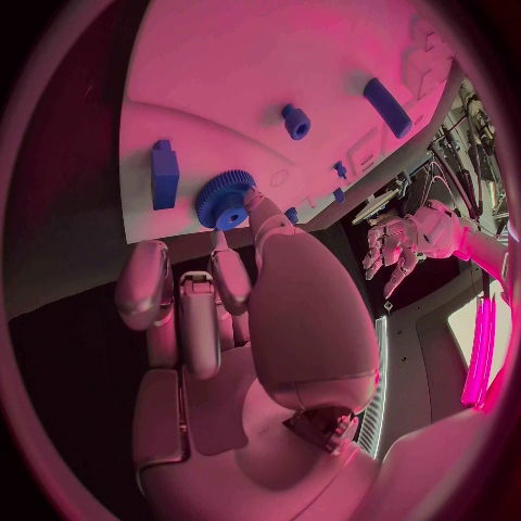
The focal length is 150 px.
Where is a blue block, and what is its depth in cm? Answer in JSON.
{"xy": [165, 175], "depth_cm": 5.8}
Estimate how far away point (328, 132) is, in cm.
10.6
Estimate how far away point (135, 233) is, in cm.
10.6
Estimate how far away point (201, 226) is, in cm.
15.7
